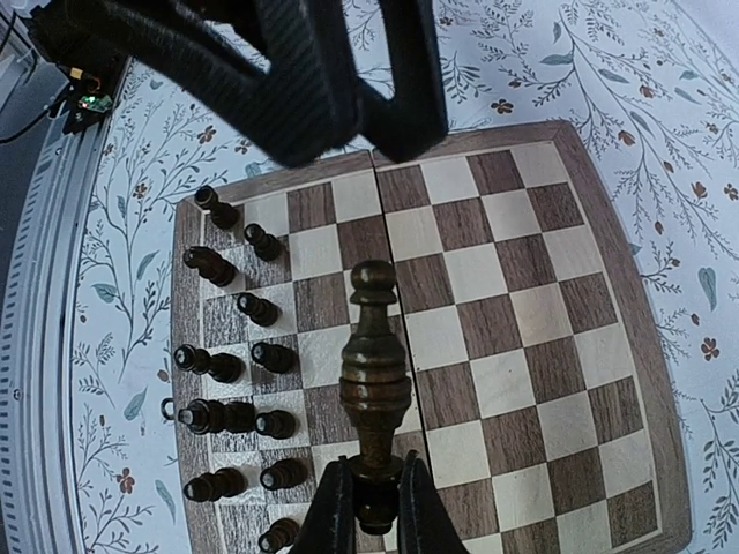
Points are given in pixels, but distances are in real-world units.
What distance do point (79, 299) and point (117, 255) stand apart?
5.4cm

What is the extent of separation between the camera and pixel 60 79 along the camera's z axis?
418mm

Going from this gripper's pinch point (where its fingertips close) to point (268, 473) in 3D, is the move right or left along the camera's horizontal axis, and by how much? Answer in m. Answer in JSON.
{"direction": "left", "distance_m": 0.049}

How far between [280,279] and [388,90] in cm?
18.3

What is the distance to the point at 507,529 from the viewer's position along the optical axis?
0.524 ft

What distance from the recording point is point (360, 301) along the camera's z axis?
0.284 feet

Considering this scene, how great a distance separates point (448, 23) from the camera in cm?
32.3

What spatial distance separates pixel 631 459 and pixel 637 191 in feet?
0.610

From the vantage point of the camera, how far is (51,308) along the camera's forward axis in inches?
10.79

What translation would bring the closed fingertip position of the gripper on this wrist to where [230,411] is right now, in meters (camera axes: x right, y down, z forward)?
(-0.072, 0.016, 0.087)

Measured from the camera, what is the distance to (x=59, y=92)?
40.3 centimetres

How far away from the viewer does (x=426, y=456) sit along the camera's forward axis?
0.588ft

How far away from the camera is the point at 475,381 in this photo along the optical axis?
0.189 meters

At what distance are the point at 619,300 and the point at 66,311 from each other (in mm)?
413

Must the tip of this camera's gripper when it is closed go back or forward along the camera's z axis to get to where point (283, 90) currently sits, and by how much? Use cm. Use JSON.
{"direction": "back", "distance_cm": 4.1}

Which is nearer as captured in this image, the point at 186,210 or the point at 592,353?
the point at 592,353

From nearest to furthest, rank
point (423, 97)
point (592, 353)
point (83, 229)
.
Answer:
1. point (423, 97)
2. point (592, 353)
3. point (83, 229)

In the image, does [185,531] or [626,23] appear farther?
[626,23]

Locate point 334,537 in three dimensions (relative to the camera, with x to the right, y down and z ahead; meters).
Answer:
(-0.007, 0.048, 0.060)

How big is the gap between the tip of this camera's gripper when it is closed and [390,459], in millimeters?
10

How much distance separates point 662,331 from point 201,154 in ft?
1.222

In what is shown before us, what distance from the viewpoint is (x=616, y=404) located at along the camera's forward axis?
17.3cm

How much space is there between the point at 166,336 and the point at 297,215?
0.416 ft

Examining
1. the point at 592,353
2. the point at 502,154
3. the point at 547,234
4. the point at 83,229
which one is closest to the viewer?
the point at 592,353

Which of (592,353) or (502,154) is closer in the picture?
(592,353)

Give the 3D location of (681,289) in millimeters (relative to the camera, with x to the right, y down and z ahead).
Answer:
(211, 10, 210)

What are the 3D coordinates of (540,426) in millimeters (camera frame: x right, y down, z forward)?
(85, 77, 176)
